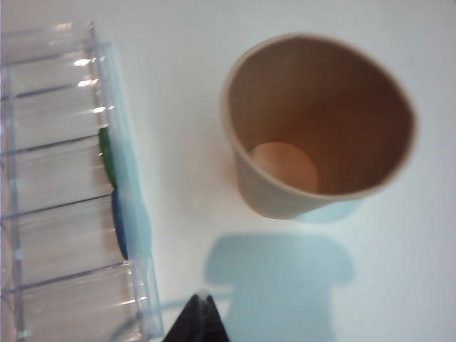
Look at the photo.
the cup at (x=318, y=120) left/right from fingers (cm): 5.5 right
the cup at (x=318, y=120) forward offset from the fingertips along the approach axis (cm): 10.8
